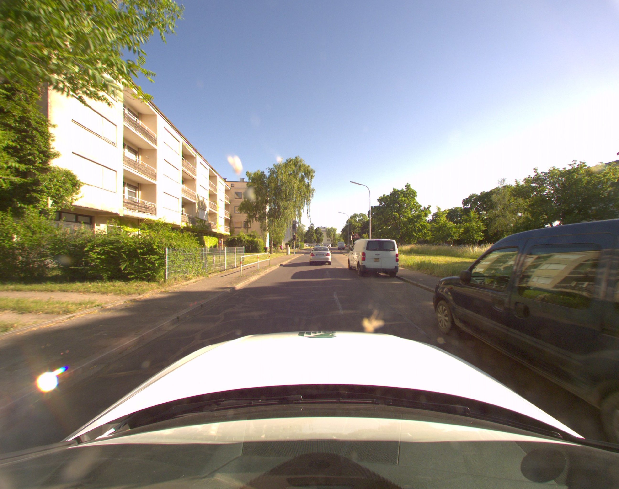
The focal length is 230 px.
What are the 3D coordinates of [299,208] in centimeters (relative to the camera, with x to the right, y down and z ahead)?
(-189, -465, 3116)

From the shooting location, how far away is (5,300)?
5556 mm

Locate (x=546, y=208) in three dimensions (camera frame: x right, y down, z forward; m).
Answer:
(28.15, -4.14, 28.00)

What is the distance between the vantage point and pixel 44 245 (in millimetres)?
7527

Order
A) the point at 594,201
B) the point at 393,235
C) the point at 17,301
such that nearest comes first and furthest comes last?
the point at 17,301 → the point at 594,201 → the point at 393,235

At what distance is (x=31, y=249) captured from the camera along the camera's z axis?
7649mm

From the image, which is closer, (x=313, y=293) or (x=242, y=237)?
(x=313, y=293)

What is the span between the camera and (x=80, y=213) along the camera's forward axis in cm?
1311

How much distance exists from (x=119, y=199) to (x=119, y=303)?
12075 millimetres

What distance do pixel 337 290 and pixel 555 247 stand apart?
19.0ft

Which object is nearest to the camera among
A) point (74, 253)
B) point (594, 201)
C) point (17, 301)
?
point (17, 301)

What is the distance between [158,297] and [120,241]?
108 inches

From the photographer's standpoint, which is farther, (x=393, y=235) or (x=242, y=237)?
(x=393, y=235)

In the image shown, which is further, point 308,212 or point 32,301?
point 308,212

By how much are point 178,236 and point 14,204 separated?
7195 millimetres

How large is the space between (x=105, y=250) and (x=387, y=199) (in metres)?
46.1

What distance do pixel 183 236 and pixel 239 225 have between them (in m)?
36.2

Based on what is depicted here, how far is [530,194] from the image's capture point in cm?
3197

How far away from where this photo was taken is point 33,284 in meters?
7.43

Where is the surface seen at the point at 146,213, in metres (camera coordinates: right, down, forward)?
(-12.57, -2.19, 17.36)

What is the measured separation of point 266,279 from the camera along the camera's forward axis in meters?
10.5

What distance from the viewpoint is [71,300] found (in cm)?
566

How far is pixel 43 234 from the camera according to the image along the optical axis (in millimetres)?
7998
